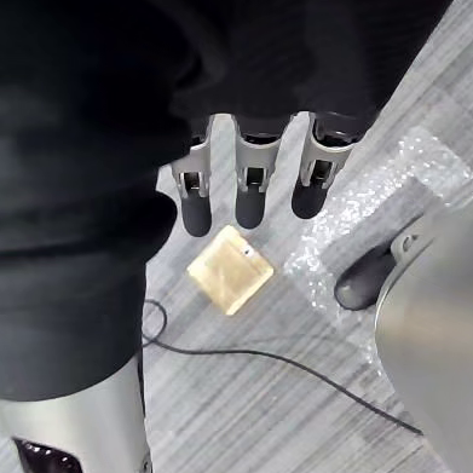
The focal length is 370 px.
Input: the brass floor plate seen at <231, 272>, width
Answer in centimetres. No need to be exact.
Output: 11 centimetres
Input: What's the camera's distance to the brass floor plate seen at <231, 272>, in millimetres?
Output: 610 millimetres
